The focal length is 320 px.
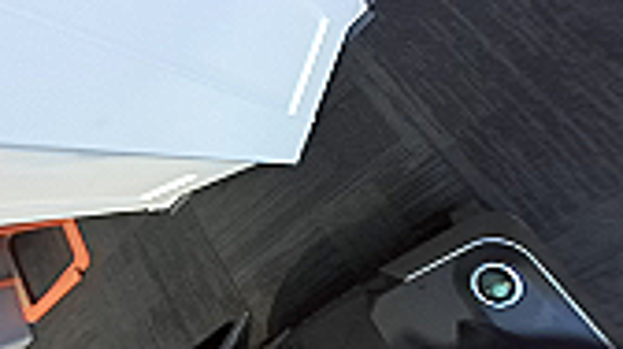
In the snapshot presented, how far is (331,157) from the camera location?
0.77 metres

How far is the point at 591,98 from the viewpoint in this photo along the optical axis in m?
0.57

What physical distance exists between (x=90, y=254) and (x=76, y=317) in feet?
0.84

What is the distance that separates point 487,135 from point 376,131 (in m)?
0.22

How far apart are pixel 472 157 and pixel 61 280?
141.9cm

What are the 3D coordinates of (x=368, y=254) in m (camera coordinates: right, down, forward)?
(0.151, 0.175, 0.737)

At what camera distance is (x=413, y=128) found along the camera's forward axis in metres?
0.69

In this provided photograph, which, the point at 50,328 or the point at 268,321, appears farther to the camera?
the point at 50,328

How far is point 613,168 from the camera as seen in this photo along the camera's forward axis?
0.56 meters

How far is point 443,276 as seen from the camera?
0.43 metres

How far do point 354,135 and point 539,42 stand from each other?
1.271 ft

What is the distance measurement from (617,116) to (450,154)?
0.881 ft

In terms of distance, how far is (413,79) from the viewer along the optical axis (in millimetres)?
694

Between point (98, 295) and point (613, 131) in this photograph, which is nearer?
point (613, 131)

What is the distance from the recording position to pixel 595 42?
56.2cm

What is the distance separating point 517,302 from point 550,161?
1.107 feet

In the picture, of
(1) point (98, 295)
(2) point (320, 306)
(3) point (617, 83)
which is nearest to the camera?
(3) point (617, 83)

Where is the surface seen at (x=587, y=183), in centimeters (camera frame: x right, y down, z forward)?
(50.6, 1.1, 57.0)

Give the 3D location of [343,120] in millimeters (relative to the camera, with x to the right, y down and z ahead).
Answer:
(95, -133, 761)

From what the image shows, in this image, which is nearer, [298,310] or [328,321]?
[328,321]

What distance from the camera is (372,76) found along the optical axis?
73.1cm

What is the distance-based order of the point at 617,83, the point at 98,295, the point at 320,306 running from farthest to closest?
the point at 98,295
the point at 320,306
the point at 617,83

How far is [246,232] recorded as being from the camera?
0.88 m
